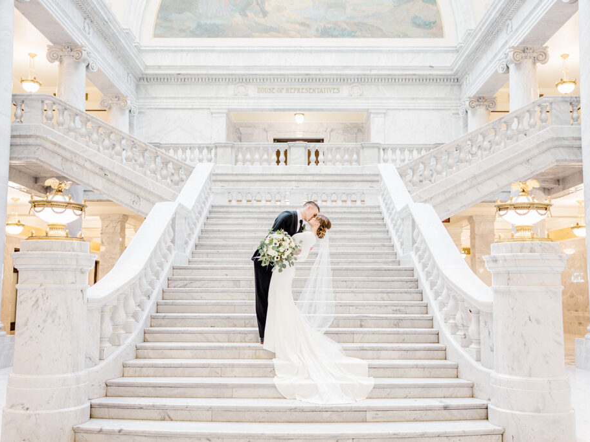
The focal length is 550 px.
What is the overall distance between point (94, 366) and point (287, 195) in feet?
27.8

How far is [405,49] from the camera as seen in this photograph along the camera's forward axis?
20.4m

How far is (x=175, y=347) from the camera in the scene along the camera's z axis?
6.40 metres

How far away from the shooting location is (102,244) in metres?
18.3

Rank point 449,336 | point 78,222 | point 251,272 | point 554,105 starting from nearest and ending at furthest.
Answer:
1. point 449,336
2. point 251,272
3. point 554,105
4. point 78,222

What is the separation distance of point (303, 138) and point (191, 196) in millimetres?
13589

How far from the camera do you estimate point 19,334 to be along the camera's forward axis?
4984mm

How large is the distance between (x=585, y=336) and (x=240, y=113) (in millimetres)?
15704

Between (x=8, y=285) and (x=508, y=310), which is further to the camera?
(x=8, y=285)

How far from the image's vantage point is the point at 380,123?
66.6 feet

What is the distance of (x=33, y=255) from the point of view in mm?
4940

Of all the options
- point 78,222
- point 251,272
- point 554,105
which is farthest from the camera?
point 78,222

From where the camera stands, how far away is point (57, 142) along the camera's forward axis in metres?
11.4

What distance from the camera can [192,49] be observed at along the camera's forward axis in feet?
67.5

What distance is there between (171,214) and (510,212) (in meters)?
5.04

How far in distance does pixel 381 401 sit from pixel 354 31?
58.7ft

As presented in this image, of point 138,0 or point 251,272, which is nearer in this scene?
point 251,272

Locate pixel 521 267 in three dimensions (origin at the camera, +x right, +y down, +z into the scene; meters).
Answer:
(2.03, 0.42, 4.96)

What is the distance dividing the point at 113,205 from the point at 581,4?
13.4 m

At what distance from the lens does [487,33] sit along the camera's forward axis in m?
16.5

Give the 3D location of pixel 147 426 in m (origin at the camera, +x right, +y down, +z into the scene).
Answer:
(-1.31, 1.84, 4.96)

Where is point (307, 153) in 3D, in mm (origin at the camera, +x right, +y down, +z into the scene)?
(342, -1867, 15357)

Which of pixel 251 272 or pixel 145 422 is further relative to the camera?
pixel 251 272
